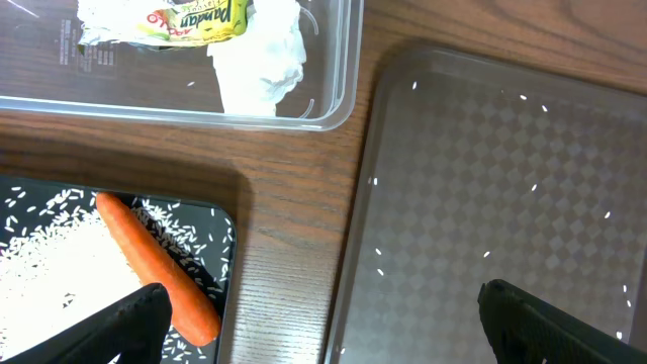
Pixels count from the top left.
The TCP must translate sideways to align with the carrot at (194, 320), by 0.098 m left.
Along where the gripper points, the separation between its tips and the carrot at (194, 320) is 0.104 m.
